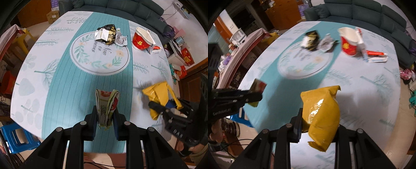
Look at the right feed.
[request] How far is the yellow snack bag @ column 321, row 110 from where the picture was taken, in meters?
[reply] 0.079 m or so.
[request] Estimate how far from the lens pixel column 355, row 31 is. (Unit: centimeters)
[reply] Close to 15.4 cm.
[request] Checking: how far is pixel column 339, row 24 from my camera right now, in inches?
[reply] 12.9 in or so.
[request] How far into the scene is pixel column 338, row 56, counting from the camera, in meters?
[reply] I'd estimate 0.228 m.
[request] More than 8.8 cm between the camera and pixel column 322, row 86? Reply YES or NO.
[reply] YES
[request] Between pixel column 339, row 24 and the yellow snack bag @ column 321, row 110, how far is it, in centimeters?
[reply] Roughly 49.4 cm in a straight line.
